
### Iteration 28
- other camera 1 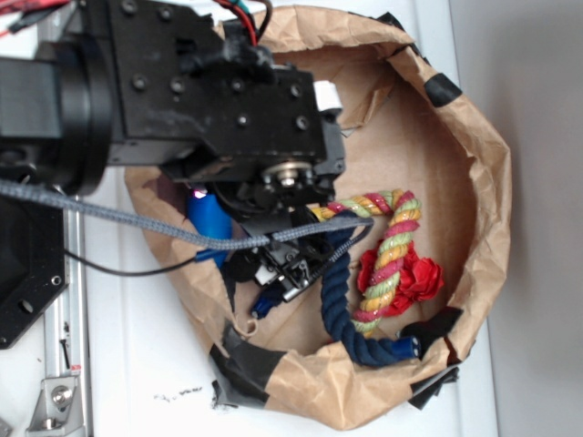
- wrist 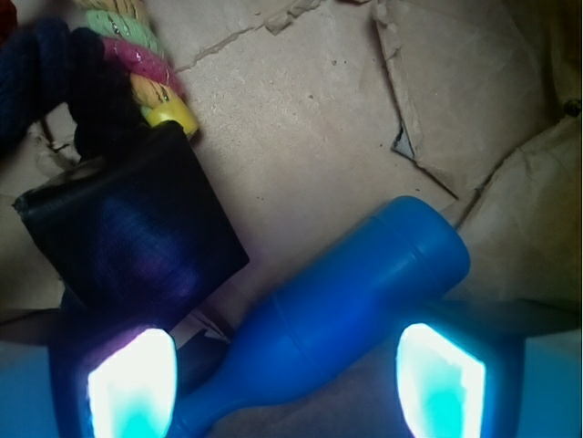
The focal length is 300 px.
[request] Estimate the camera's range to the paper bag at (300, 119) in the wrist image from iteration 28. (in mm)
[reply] 103

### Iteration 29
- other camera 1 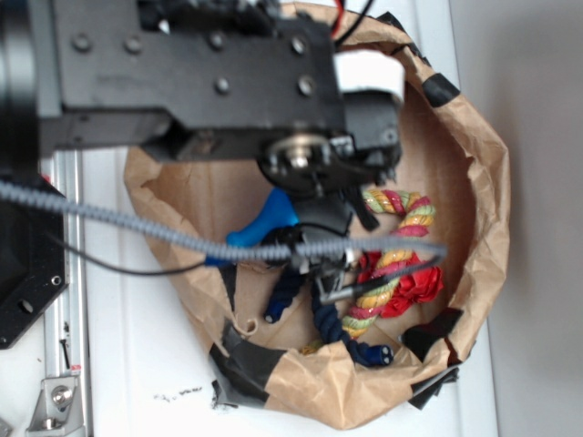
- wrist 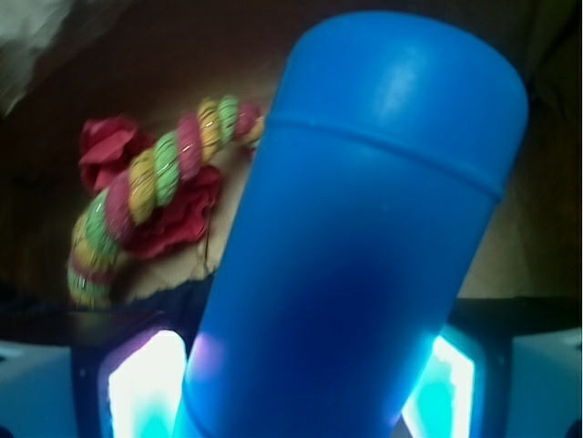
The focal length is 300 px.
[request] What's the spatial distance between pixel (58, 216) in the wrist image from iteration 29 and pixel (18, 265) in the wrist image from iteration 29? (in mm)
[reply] 37
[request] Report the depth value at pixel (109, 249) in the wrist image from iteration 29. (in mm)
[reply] 115
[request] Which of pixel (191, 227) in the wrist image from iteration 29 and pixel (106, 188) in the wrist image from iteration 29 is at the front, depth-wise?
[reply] pixel (106, 188) in the wrist image from iteration 29
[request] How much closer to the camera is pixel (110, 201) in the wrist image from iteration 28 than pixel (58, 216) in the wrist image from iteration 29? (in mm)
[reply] 95
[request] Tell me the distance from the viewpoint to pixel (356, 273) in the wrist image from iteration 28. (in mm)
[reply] 87
